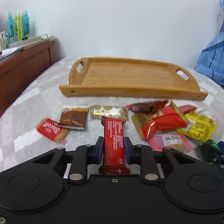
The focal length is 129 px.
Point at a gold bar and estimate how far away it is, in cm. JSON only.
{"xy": [108, 112], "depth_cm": 22.5}
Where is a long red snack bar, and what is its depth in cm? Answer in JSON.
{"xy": [114, 138], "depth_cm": 14.4}
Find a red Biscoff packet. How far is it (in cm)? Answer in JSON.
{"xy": [51, 130], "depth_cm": 19.9}
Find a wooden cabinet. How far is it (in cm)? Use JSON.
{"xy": [11, 79], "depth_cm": 31.0}
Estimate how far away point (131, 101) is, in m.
0.278
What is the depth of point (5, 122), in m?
0.219
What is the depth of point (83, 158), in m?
0.080
